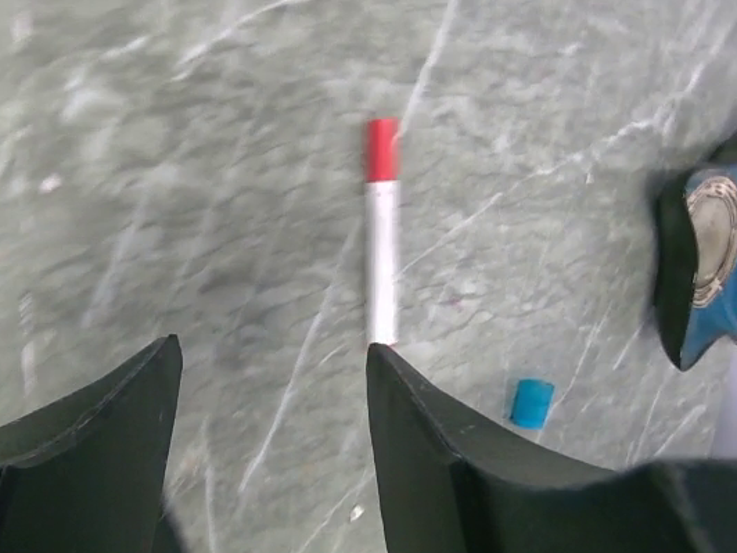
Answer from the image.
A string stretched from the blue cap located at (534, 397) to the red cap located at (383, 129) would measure 0.212 m.
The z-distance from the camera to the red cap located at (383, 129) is 0.265 m.
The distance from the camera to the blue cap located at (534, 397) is 0.360 m.
